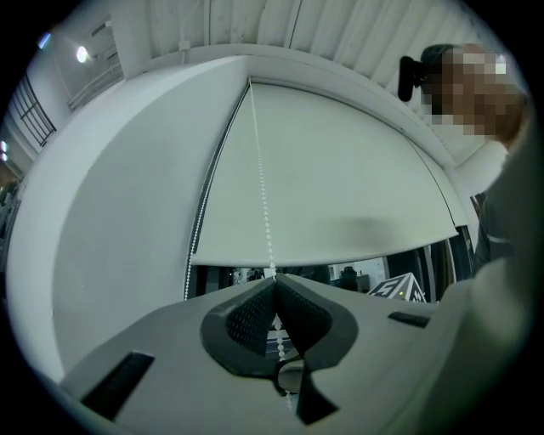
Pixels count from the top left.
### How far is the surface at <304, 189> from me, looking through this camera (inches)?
~12.3 inches

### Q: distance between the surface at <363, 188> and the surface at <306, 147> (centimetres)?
~22.6 centimetres

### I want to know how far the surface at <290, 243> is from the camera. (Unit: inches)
~10.1 inches

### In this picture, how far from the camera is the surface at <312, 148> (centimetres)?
~38.7 centimetres

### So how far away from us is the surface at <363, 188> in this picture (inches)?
~13.8 inches

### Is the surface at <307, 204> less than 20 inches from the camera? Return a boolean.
true

